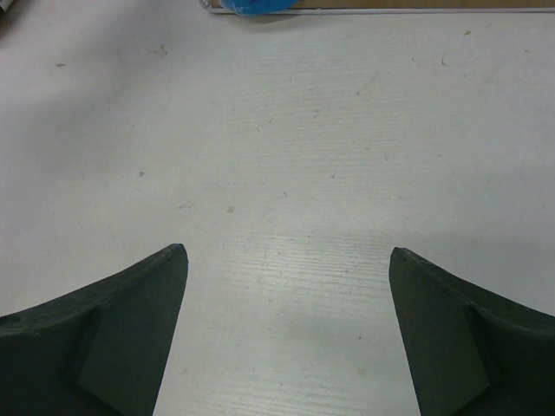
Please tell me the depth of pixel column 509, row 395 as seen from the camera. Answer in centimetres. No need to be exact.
Around 7 cm.
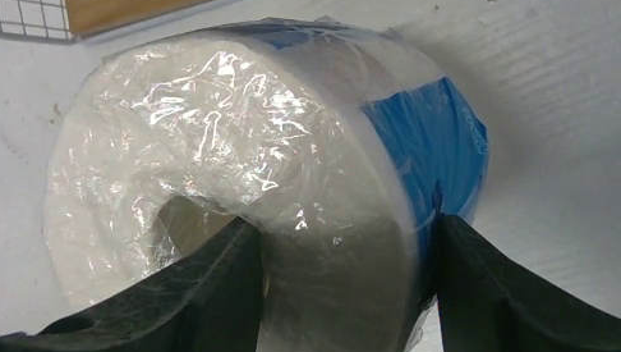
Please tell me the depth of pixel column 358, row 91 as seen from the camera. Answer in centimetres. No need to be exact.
Around 12 cm.
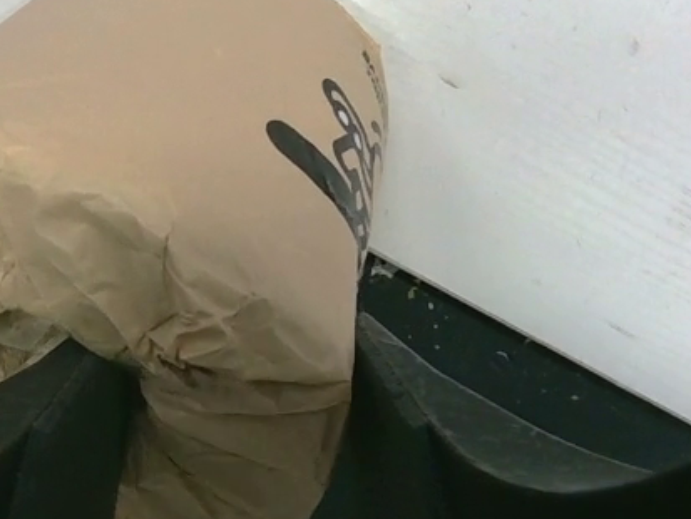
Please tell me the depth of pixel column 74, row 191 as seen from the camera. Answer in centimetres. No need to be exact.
Around 10 cm.
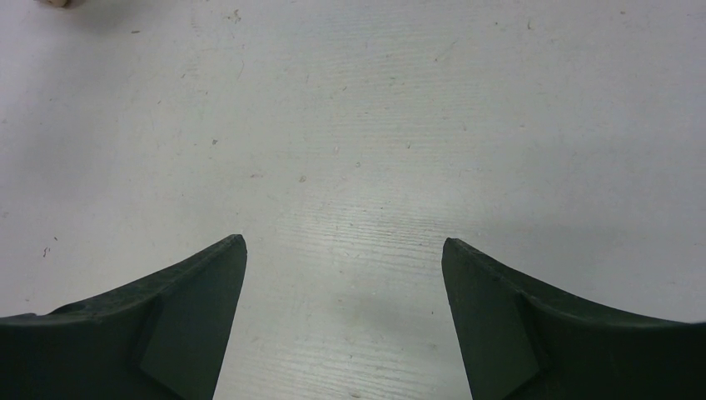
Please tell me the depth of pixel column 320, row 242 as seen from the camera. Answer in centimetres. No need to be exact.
Around 25 cm.
